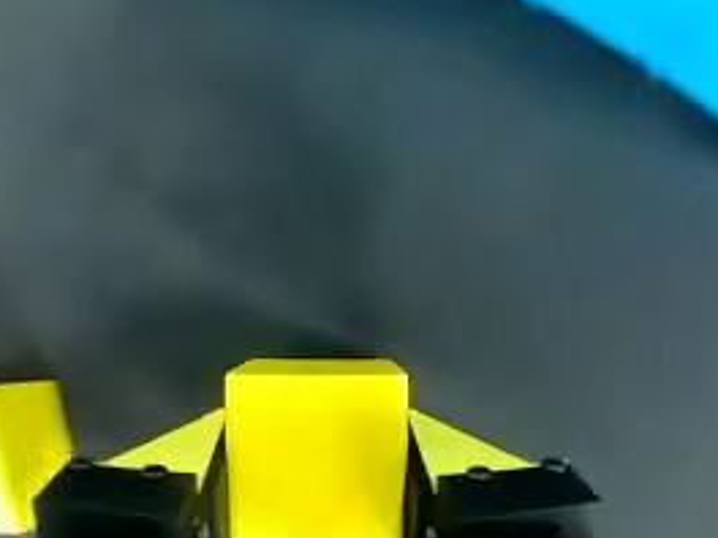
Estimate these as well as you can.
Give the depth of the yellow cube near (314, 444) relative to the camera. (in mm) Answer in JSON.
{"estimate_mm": 96}
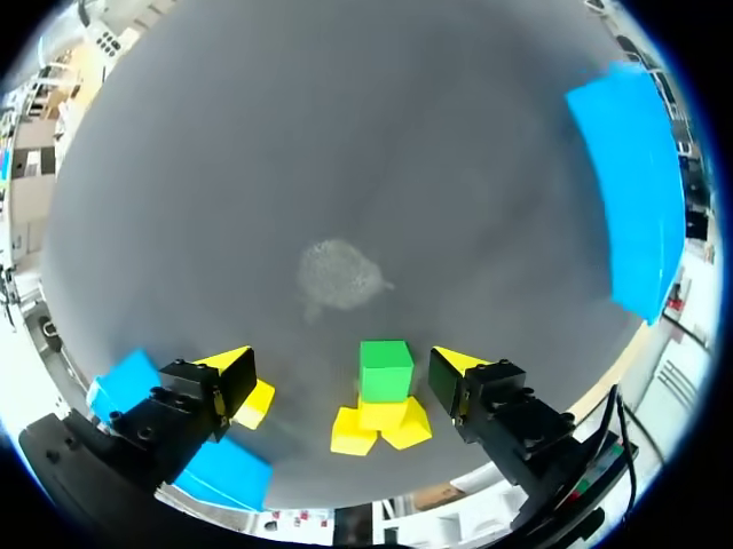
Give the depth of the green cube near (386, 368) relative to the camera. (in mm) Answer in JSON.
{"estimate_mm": 122}
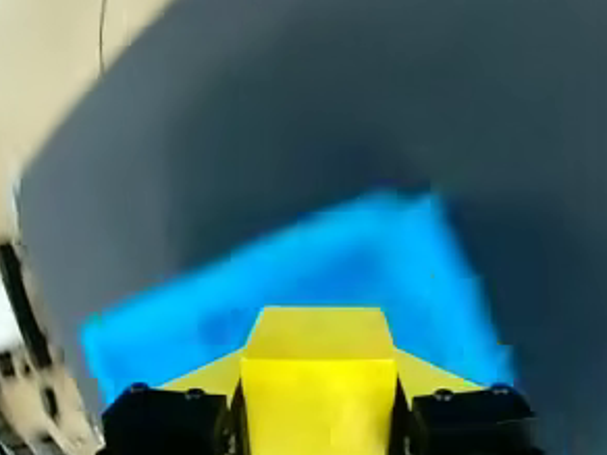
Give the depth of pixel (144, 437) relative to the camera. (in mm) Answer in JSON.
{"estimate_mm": 74}
